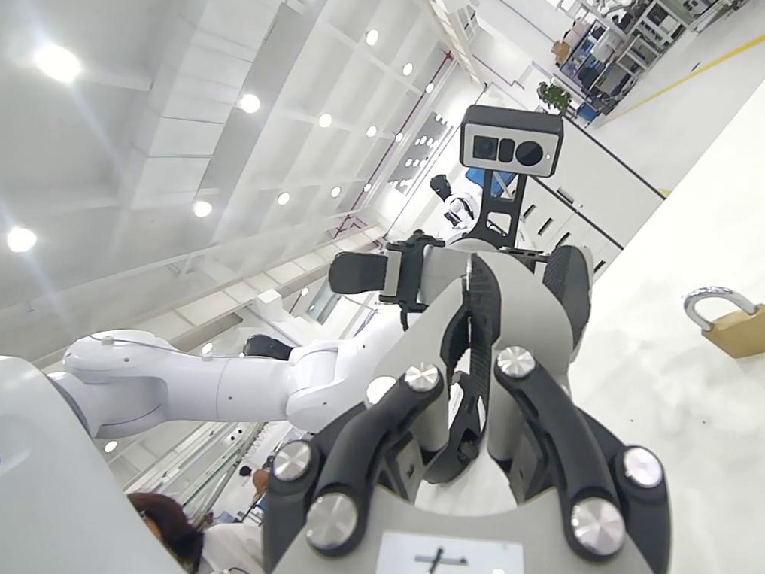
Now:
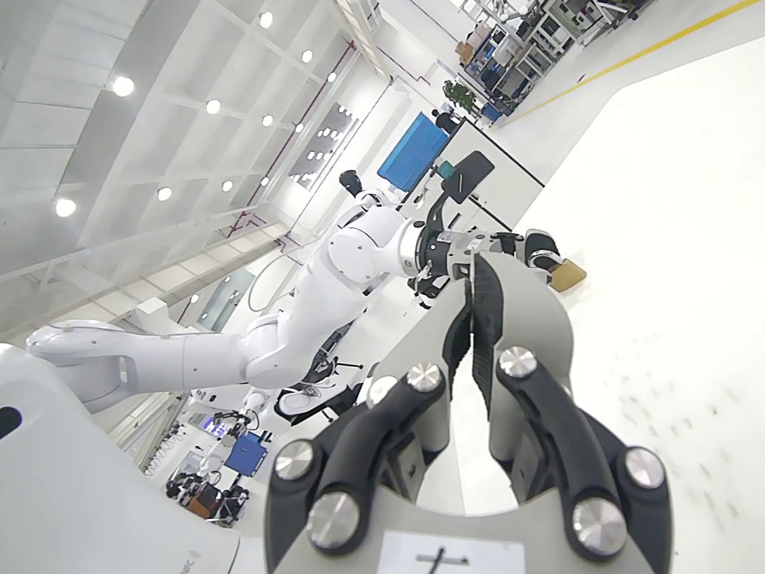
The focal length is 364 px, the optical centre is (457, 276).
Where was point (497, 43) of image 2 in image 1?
[596, 39]
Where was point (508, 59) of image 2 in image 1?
[608, 55]
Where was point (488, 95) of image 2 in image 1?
[585, 94]
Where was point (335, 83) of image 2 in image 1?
[432, 93]
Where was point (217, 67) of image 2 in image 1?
[323, 82]
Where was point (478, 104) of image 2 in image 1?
[573, 105]
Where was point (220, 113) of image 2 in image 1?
[331, 126]
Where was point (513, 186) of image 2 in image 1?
[615, 190]
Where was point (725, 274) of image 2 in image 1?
out of view
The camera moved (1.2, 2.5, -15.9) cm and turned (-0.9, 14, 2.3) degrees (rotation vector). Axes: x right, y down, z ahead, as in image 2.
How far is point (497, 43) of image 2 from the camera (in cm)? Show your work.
In image 1: (596, 39)
Lens distortion: small
Without the rotation = (596, 39) rotated by (0.9, -14, -2.3) degrees = (493, 41)
Disparity in x = 493 − 497 = -4 px, too small to triangulate
Depth ≈ 467.2 cm
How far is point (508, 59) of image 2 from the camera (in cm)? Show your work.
In image 1: (608, 55)
Lens distortion: small
Without the rotation = (608, 55) rotated by (0.9, -14, -2.3) degrees = (504, 58)
Disparity in x = 504 − 508 = -4 px, too small to triangulate
Depth ≈ 476.1 cm
